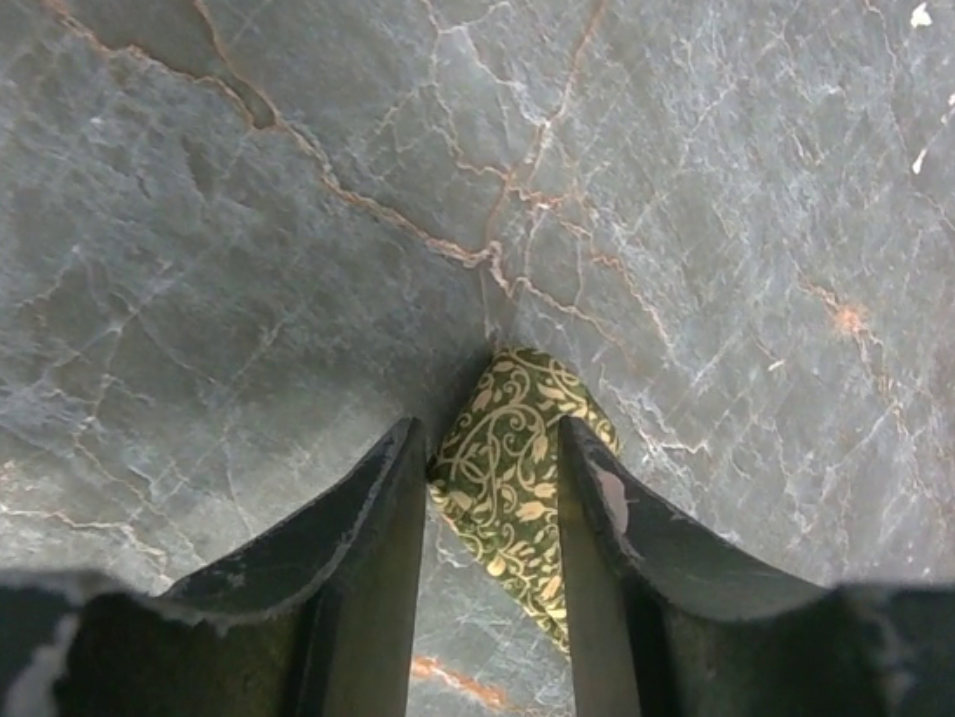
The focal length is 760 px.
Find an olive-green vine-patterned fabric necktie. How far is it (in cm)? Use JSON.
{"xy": [494, 470], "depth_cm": 15.7}
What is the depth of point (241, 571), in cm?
7.7
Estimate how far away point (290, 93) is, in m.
0.131
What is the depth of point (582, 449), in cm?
12.2
